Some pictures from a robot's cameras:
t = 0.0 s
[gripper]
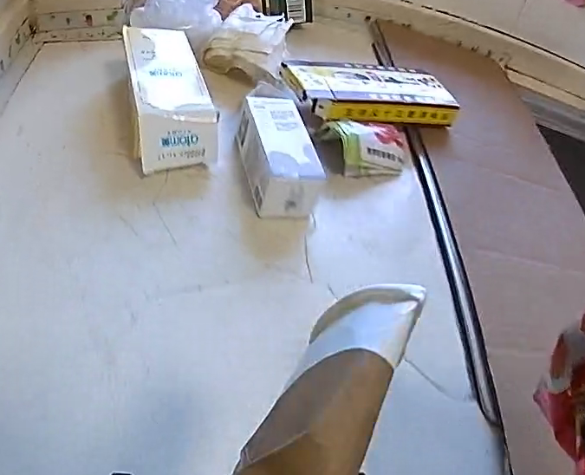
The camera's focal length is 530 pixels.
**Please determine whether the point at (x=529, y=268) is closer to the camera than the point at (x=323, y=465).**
no

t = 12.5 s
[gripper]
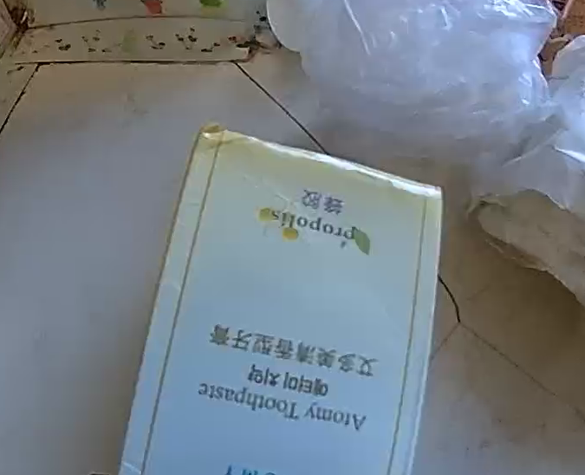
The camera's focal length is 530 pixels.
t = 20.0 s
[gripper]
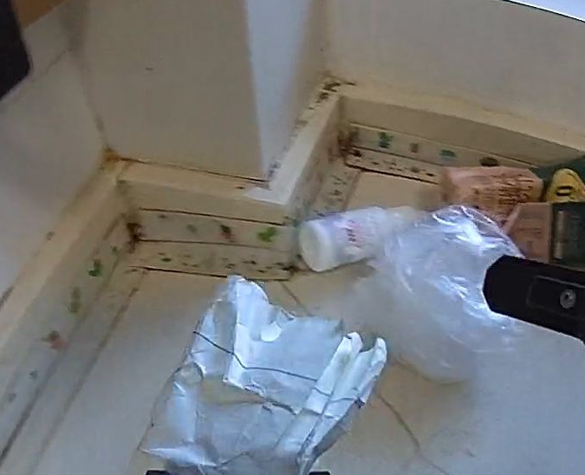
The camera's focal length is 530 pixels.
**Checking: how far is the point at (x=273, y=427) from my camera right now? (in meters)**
approximately 0.118 metres

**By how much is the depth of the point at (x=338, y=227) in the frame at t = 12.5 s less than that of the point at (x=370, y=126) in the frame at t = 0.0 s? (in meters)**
0.314 metres

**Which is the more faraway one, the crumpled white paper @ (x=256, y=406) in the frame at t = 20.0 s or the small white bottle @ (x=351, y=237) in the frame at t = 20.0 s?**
the small white bottle

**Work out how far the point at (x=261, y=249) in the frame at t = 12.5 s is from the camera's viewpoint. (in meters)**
approximately 0.102 metres

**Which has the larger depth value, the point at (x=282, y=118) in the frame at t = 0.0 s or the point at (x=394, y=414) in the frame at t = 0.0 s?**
the point at (x=282, y=118) in the frame at t = 0.0 s

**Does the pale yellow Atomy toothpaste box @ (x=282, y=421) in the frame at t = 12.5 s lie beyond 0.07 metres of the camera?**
yes

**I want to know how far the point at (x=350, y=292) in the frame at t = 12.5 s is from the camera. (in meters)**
approximately 0.101 metres

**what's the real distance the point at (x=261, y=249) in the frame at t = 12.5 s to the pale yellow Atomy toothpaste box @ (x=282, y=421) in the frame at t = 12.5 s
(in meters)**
approximately 0.033 metres

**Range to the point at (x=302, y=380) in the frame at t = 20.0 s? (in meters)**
approximately 0.127 metres

